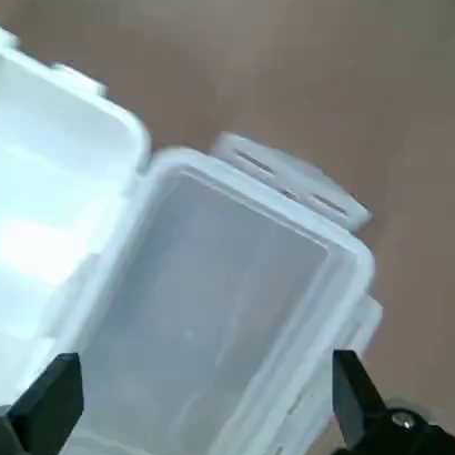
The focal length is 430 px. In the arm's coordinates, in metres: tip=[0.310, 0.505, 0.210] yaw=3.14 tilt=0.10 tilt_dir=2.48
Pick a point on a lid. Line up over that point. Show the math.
Lid: pixel (211, 291)
Spot straight below the gripper: (205, 228)
Error right in the picture ≈ 0.003 m
Error up in the picture ≈ -0.054 m
Picture right, in the arm's axes = (cos(yaw), sin(yaw)) = (cos(3.14), sin(3.14)) = (-1.000, 0.002)
Picture up, in the arm's axes = (-sin(yaw), cos(yaw)) = (-0.002, -1.000)
Move = error right · picture right + error up · picture up = 0.003 · (-1.000, 0.002) + (-0.054) · (-0.002, -1.000) = (-0.003, 0.054) m
Target = tip + move = (0.310, 0.505) + (-0.003, 0.054) = (0.307, 0.559) m
Distance to move = √((-0.003)² + 0.054²) = 0.054 m
Lined up already (within 0.02 m)? 0.054 ≥ 0.02, so no
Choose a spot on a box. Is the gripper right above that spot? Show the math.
Box: pixel (0, 223)
Spot straight below the gripper: (205, 228)
Error right in the picture ≈ -0.160 m
Error up in the picture ≈ 0.010 m
Picture right, in the arm's axes = (cos(yaw), sin(yaw)) = (cos(3.14), sin(3.14)) = (-1.000, 0.002)
Picture up, in the arm's axes = (-sin(yaw), cos(yaw)) = (-0.002, -1.000)
Move = error right · picture right + error up · picture up = -0.160 · (-1.000, 0.002) + 0.010 · (-0.002, -1.000) = (0.160, -0.010) m
Target = tip + move = (0.310, 0.505) + (0.160, -0.010) = (0.470, 0.495) m
Distance to move = √(0.160² + (-0.010)²) = 0.160 m
Lined up (within 0.02 m)? 0.160 ≥ 0.02, so no
